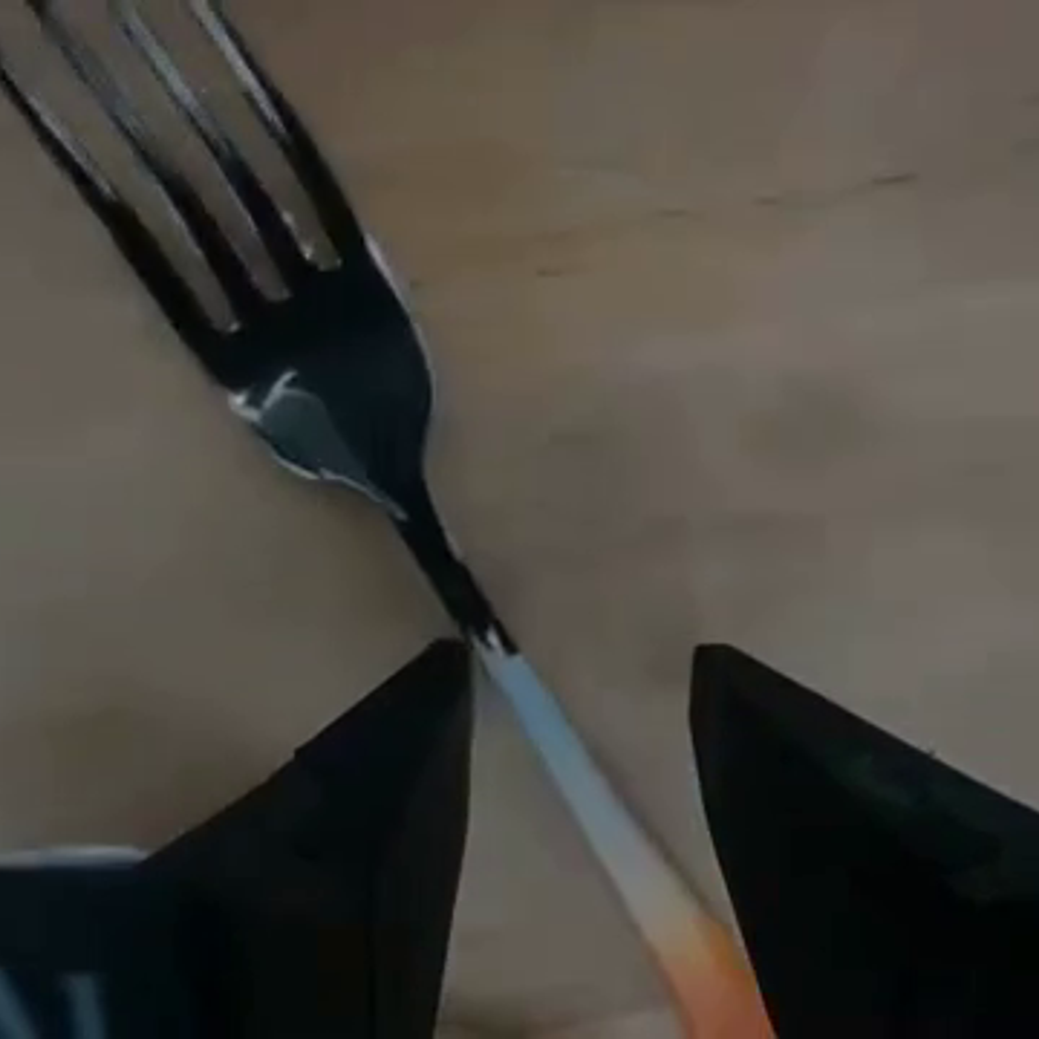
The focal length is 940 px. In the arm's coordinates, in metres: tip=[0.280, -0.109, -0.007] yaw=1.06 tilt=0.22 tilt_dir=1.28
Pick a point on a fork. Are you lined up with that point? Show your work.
Fork: at (318, 365)
Going straight down, the gripper lands at: (579, 666)
Error right in the image ~ -0.029 m
Error up in the image ~ 0.039 m
Image right, in the arm's axes = (cos(yaw), sin(yaw)) = (cos(1.06), sin(1.06)) = (0.489, 0.872)
Image up, in the arm's axes = (-sin(yaw), cos(yaw)) = (-0.872, 0.489)
Move = error right * image right + error up * image up = -0.029 * (0.489, 0.872) + 0.039 * (-0.872, 0.489) = (-0.048, -0.006) m
Target = tip + move = (0.280, -0.109) + (-0.048, -0.006) = (0.232, -0.115) m
Distance to move = sqrt((-0.048)**2 + (-0.006)**2) = 0.048 m
Lined up (within 0.02 m)? 0.048 >= 0.02, so no
